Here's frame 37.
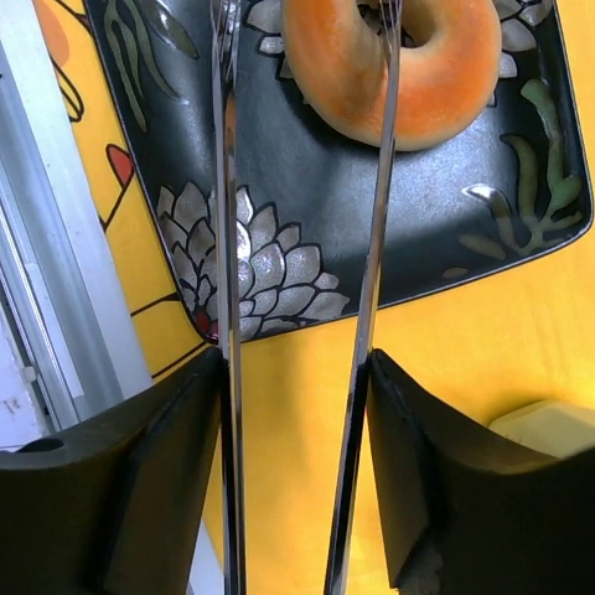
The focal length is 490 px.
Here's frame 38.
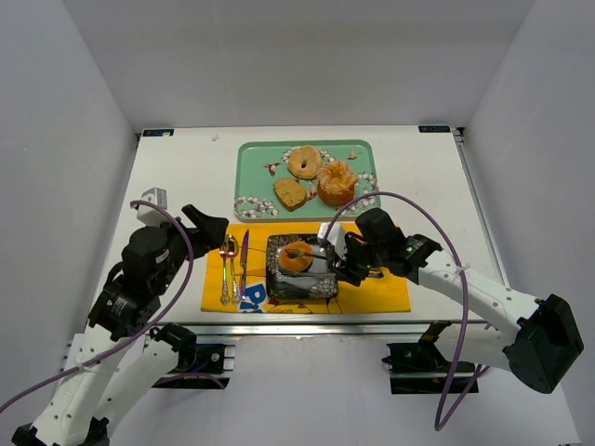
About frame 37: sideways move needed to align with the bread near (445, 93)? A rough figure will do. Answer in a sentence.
The sideways correction needed to align the end effector with the bread near (445, 93) is 6 cm right.

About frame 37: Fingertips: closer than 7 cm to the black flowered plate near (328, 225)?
no

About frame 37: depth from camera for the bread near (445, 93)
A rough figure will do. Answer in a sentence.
The depth at the bread near (445, 93) is 19 cm.

